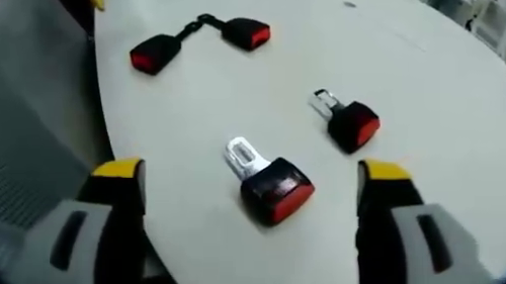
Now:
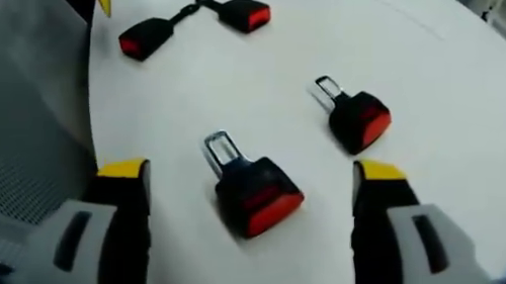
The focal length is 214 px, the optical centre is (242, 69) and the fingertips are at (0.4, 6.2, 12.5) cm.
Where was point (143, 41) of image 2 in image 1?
[153, 57]
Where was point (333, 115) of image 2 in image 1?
[331, 122]
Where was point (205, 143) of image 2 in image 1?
[226, 148]
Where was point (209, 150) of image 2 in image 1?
[230, 153]
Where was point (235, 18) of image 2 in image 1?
[238, 37]
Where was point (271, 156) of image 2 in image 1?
[285, 156]
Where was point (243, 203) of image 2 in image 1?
[265, 196]
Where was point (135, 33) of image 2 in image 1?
[145, 49]
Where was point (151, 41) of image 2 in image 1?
[161, 57]
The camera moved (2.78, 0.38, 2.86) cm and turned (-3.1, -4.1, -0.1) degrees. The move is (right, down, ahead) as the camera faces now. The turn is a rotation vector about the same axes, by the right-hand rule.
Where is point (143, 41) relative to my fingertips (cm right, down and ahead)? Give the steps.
Same point in image 1: (153, 57)
Lens distortion: too large to triangulate
Estimated depth ≈ 25.3 cm
Right of the camera ≈ -12.9 cm
Down from the camera ≈ -3.6 cm
From the fingertips = (right, down, depth) - fingertips = (-12.9, -3.6, 25.3) - (0.4, 6.2, 12.5) = (-13.3, -9.8, 12.8) cm
Is that point where the fingertips would close? no
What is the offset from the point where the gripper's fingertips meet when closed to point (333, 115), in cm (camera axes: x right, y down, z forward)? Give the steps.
Same point in image 1: (331, 122)
Lens distortion: too large to triangulate
Estimated depth ≈ 17.4 cm
Right of the camera ≈ 8.0 cm
Down from the camera ≈ 4.1 cm
From the fingertips = (right, down, depth) - fingertips = (8.0, 4.1, 17.4) - (0.4, 6.2, 12.5) = (7.6, -2.1, 4.9) cm
Is that point where the fingertips would close? no
